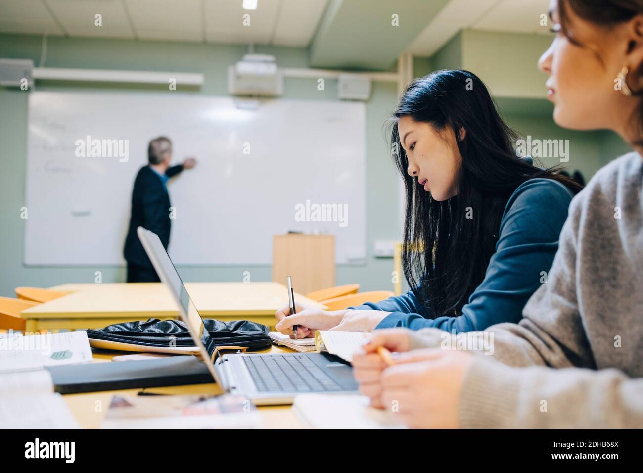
So how much further back is the black pen at 291,303 than the surface at 508,395, then, in cm? Just the number.

67.8

Which one is less deep in the scene, the laptop at 252,367 or the open notebook at 341,412?

open notebook

Tell me the distance from the viewpoint to the laptop keyboard at 288,374. (in cm) Just the number.

94.0

Estimate how far from the lens the surface at 580,397 is. (in cm) Just the number.

67.9

